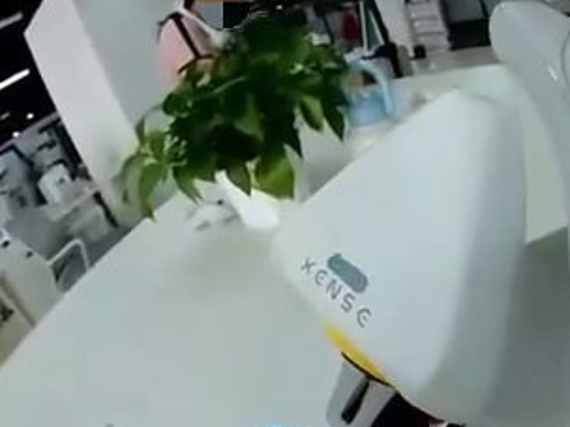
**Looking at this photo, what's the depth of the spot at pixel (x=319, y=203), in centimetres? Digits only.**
7.2

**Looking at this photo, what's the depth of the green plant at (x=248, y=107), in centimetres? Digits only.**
52.1

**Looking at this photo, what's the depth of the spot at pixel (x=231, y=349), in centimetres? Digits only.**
44.5

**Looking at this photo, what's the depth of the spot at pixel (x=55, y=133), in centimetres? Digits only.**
411.8

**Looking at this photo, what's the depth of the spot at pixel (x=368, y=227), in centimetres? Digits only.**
6.2

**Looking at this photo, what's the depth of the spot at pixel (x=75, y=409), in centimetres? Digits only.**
46.1

